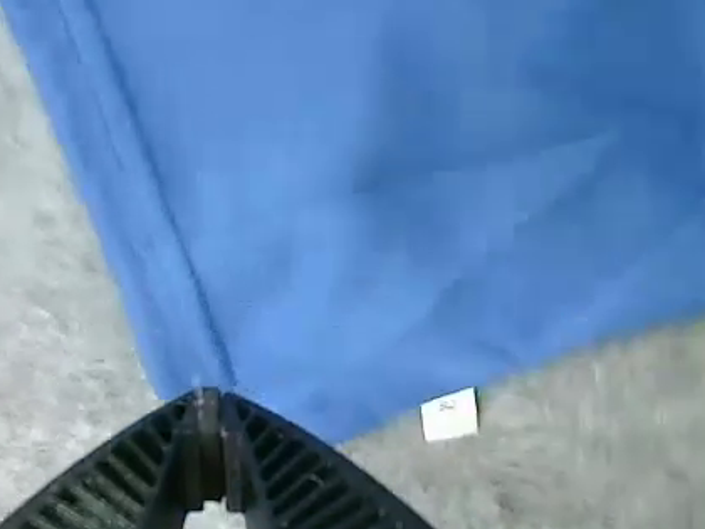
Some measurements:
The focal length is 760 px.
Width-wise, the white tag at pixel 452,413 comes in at 1.5 cm.
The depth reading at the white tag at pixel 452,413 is 19.3 cm.
